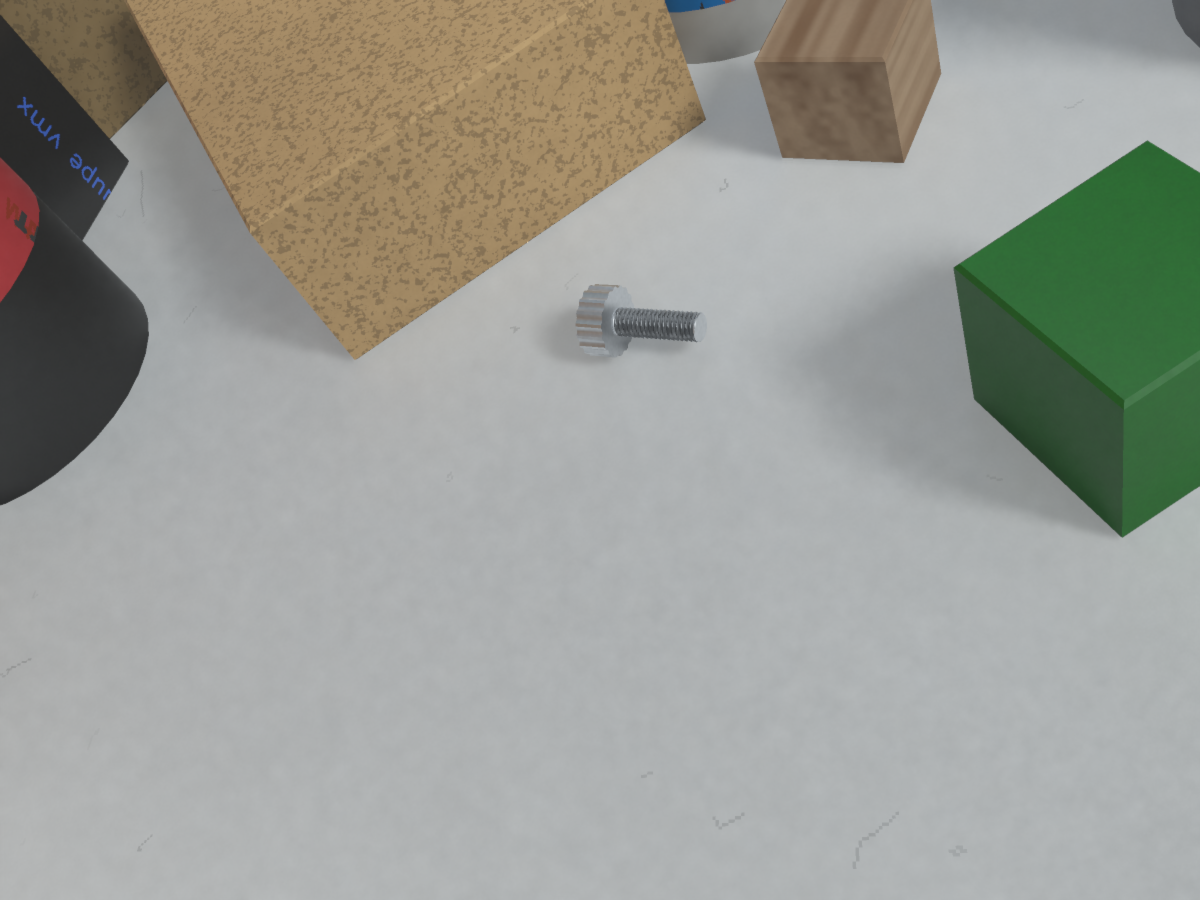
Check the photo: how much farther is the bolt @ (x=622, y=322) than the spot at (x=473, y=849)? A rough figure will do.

42 mm

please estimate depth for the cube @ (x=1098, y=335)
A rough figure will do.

156 mm

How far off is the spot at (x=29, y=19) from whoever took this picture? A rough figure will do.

332 mm

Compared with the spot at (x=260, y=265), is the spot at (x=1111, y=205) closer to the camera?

Yep

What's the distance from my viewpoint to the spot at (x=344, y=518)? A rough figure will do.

235 mm

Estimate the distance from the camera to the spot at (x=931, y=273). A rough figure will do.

218 mm

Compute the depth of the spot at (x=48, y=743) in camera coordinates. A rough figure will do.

229 mm

